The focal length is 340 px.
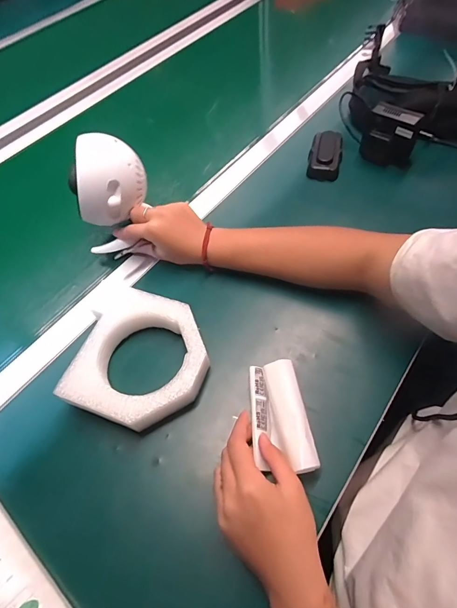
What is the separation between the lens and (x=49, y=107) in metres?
0.762

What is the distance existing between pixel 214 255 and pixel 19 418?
298 millimetres

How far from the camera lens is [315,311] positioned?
0.425 m

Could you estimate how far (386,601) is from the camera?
0.264 meters

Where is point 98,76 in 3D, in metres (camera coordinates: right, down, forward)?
(-0.309, -0.543, 0.817)

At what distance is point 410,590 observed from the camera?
0.251 meters

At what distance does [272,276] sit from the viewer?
1.478 ft

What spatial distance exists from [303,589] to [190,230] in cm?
37.7

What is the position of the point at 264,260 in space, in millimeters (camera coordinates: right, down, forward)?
(47, -56, 441)

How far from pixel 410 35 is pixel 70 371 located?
40.08 inches

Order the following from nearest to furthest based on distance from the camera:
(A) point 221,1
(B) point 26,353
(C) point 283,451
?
(C) point 283,451
(B) point 26,353
(A) point 221,1

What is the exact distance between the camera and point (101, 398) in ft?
1.157

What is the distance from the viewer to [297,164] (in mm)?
596

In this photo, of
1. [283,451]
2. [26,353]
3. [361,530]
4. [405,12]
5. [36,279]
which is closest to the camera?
[283,451]

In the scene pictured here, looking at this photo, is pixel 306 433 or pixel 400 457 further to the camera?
pixel 400 457

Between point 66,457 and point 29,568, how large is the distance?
0.092 m

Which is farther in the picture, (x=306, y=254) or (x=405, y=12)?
(x=405, y=12)

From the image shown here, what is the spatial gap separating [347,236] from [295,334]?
130 millimetres

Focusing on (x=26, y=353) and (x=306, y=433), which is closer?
(x=306, y=433)

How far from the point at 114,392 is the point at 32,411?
0.360ft

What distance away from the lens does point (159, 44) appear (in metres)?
0.892

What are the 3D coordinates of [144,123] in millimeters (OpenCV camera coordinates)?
(-247, -535, 1012)

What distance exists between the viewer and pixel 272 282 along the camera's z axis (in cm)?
45.3
